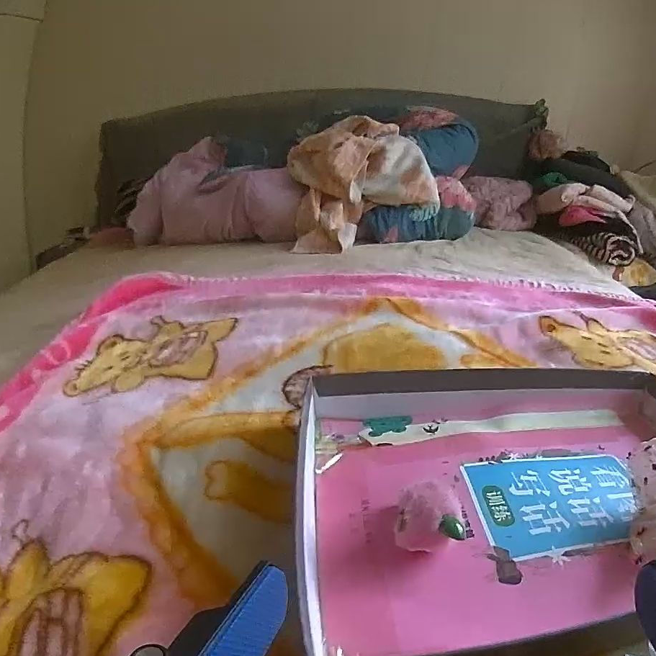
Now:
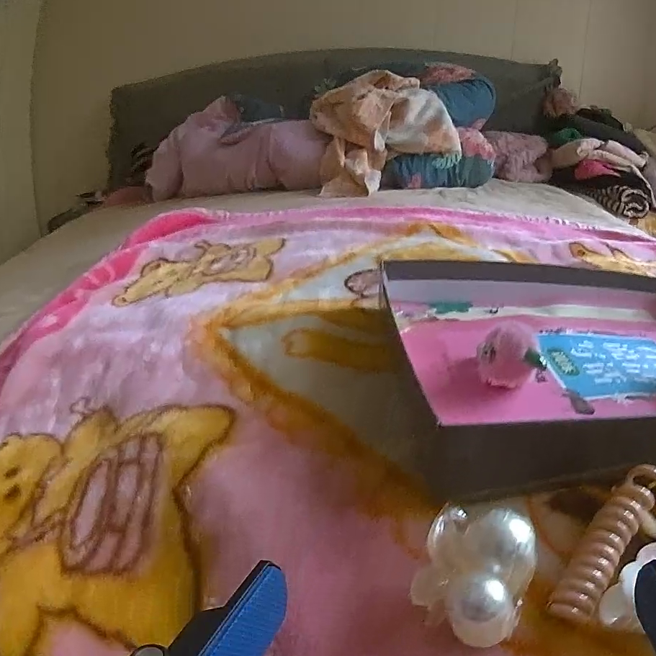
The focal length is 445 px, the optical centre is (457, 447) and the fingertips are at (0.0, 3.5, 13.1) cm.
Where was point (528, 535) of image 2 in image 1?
out of view
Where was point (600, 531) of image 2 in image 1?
out of view
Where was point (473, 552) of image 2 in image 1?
out of view
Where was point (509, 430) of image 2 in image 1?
out of view
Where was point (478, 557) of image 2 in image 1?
out of view
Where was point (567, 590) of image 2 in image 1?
out of view
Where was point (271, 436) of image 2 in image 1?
[180, 607]
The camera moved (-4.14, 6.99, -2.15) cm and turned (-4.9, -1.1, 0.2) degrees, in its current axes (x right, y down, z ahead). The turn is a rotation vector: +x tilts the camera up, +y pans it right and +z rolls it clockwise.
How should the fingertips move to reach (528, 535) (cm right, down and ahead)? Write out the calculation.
In image 1: out of view, so can't triangulate
Depth by eye ~ 14.3 cm
Right of the camera = (x - centre x) * depth / focal length = (528 - 457) * 14.3 / 445 = 2.3 cm
Down from the camera = (y - centre y) * depth / focal length = (535 - 447) * 14.3 / 445 = 2.8 cm
From the fingertips = (right, down, depth) - fingertips = (2.3, 2.8, 14.3) - (0.0, 3.5, 13.1) = (2.3, -0.7, 1.2) cm
If I closed now, would that point be between the fingertips? maybe
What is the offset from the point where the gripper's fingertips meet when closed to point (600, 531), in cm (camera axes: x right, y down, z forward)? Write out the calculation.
In image 1: out of view, so can't triangulate
Depth by eye ~ 16.2 cm
Right of the camera ~ 5.5 cm
Down from the camera ~ 3.2 cm
From the fingertips = (right, down, depth) - fingertips = (5.5, 3.2, 16.2) - (0.0, 3.5, 13.1) = (5.5, -0.3, 3.1) cm
If I closed now, would that point be between the fingertips? no
